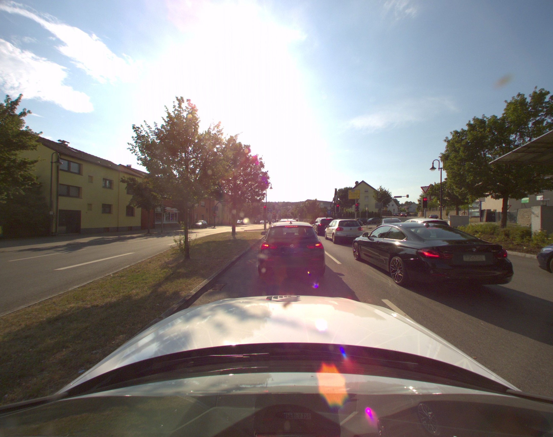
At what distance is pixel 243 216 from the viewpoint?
7809cm

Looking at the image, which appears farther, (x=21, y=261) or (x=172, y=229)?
(x=172, y=229)

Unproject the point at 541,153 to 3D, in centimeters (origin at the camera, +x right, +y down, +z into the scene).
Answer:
(1187, -283, 940)

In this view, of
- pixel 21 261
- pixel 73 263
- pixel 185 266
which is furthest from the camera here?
pixel 21 261

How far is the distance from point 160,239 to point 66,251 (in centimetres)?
620

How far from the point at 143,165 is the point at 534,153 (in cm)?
1612

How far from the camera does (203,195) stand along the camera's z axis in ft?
24.9

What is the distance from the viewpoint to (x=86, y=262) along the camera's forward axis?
765cm

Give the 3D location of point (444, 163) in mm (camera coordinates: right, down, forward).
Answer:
(12267, -3935, 15428)

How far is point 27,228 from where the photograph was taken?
15.8m

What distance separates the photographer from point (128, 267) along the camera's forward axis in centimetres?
622

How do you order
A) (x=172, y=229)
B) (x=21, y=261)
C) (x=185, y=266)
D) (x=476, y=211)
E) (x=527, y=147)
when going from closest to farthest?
1. (x=185, y=266)
2. (x=21, y=261)
3. (x=527, y=147)
4. (x=172, y=229)
5. (x=476, y=211)

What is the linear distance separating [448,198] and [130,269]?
29871 millimetres

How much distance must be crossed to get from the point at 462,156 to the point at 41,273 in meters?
20.2

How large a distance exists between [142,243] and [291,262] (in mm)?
13075

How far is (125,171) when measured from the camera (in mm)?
25702

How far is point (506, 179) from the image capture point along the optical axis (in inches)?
473

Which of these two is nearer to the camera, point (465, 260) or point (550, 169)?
point (465, 260)

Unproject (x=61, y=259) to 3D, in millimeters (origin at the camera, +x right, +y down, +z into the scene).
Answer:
(-8794, 1670, 8306)

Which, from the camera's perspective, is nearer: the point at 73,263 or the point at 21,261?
the point at 73,263

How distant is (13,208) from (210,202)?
38.7 metres

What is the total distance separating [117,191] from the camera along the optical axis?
2415cm

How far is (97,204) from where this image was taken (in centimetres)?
2148
